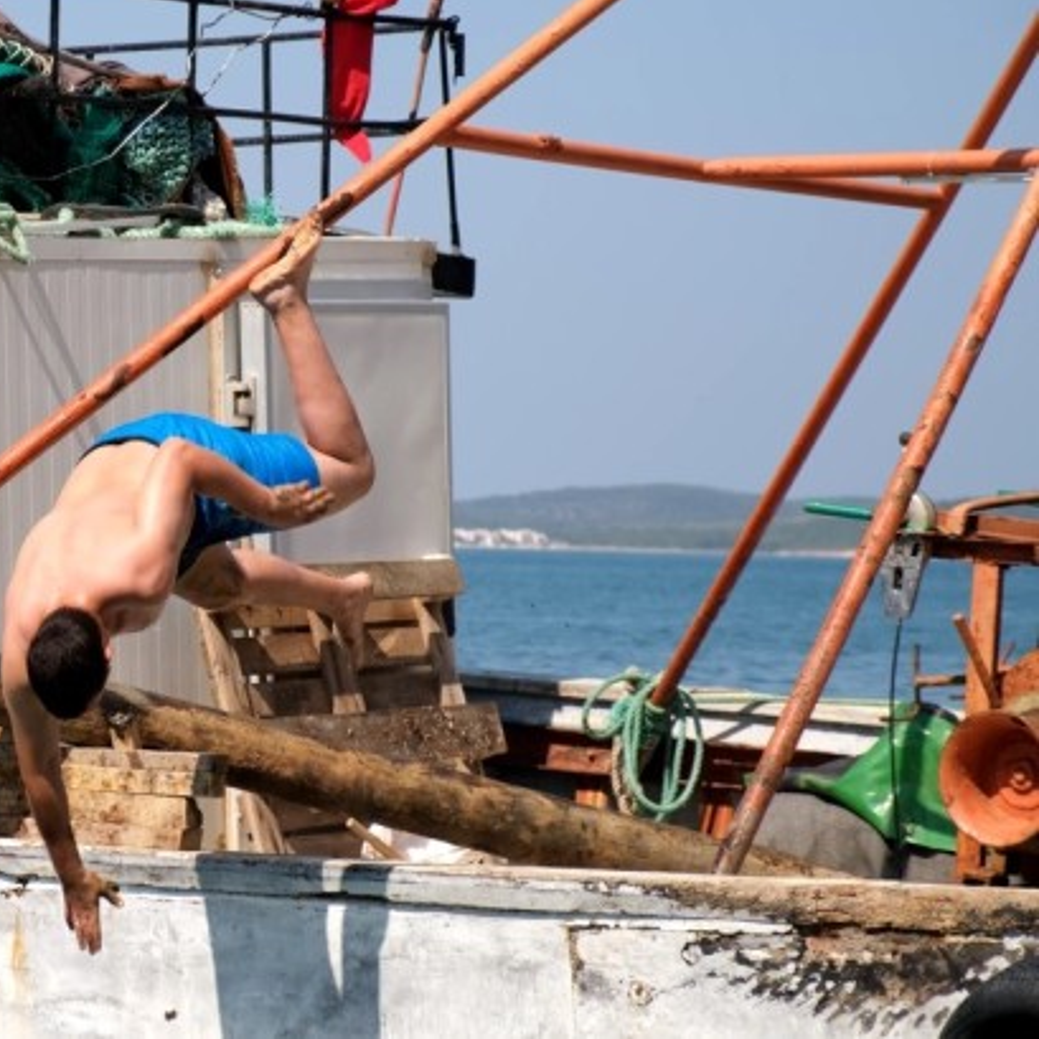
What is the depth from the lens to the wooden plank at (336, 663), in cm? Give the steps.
Edge pixels: (317, 612), (336, 714)
True size across the line of sight: about 36.8 cm
Size in the image = sqrt((336 - 317)^2 + (714 - 612)^2) = 104 px
Focal length: about 5720 px
Depth = focal length * true size / size in the image = 5720 * 36.8 / 104 = 2024.0 cm
